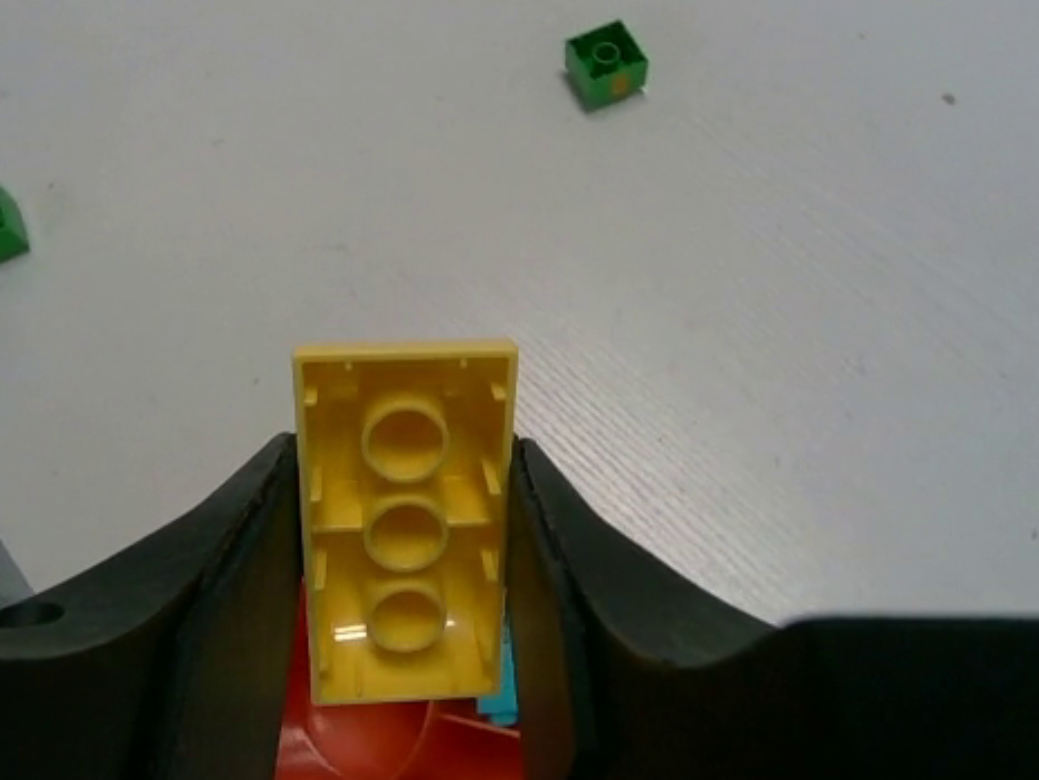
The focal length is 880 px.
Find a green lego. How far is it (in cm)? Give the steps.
Position in the image: (608, 65)
Edge pixels: (570, 79), (641, 51)
Span in the image = sqrt((641 - 570)^2 + (79 - 51)^2) = 76 px
Actual span: about 3.8 cm
Depth = focal length * actual span / span in the image = 880 * 3.8 / 76 = 44.0 cm
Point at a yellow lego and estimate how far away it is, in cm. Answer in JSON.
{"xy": [405, 423], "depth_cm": 13.2}
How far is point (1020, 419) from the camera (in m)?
0.36
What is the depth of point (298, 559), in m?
0.13
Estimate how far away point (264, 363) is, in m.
0.42
